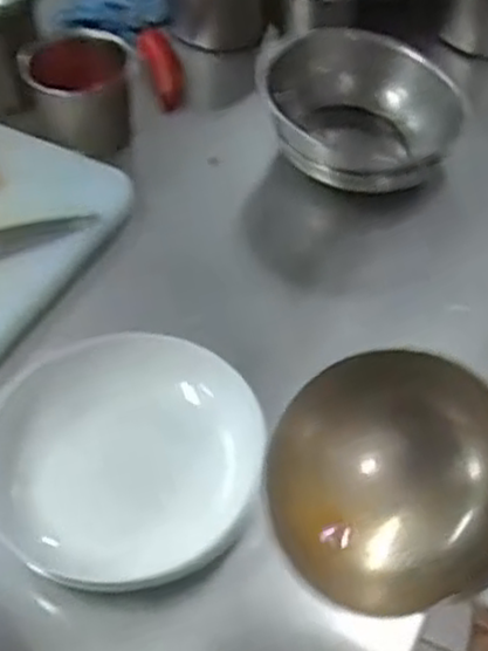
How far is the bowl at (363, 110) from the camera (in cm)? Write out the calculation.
Endpoints: (267, 104), (464, 104)
Actual size ≈ 23.2 cm
Size in pixels = 464 - 267 = 197 px
Focal length ≈ 860 px
Distance = focal length * actual size / size in pixels = 860 * 23.2 / 197 = 101.3 cm
